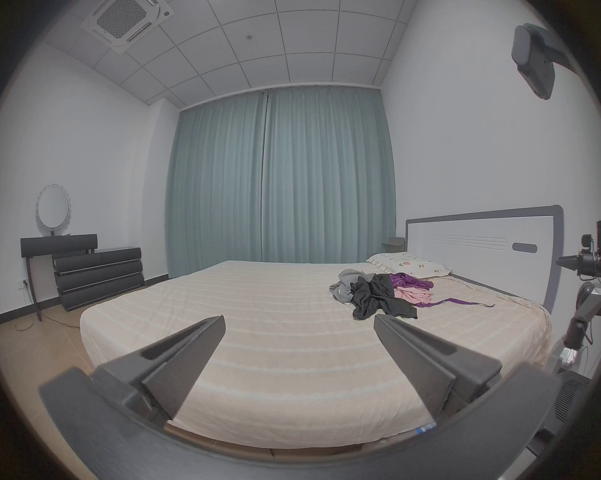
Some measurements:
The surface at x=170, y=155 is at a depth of 2.02m.
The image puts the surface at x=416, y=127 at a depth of 1.20m.
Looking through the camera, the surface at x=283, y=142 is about 1.90m away.
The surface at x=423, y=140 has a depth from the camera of 1.14m.
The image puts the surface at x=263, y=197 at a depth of 1.95m.
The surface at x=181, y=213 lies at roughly 2.07m from the camera.
